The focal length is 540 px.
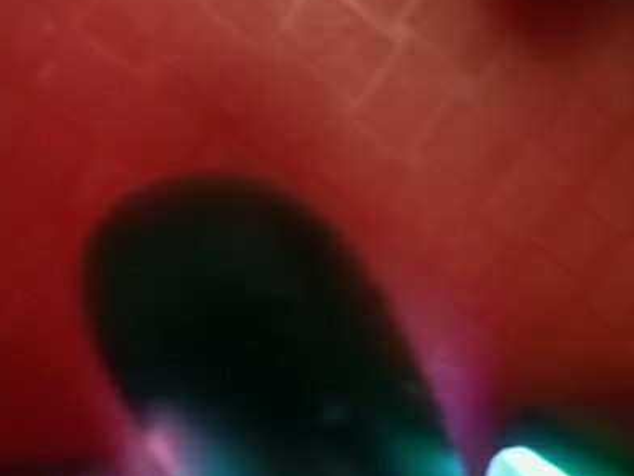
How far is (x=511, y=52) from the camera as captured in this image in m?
0.056

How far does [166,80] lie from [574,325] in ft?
0.173

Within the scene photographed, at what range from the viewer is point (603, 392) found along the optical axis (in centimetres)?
6.4

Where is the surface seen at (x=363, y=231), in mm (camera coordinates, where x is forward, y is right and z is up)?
(57, 5, 1)

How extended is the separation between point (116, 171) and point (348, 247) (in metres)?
0.025

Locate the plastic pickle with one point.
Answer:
(270, 419)

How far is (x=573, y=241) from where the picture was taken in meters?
0.060

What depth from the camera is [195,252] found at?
5.3 cm

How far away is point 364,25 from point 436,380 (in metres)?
0.038

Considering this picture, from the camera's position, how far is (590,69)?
57 mm

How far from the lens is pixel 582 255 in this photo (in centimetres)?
6.1

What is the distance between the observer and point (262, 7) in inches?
2.10

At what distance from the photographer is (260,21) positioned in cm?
5.4

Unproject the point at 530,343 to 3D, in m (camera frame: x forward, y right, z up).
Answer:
(0.062, 0.025, -0.012)
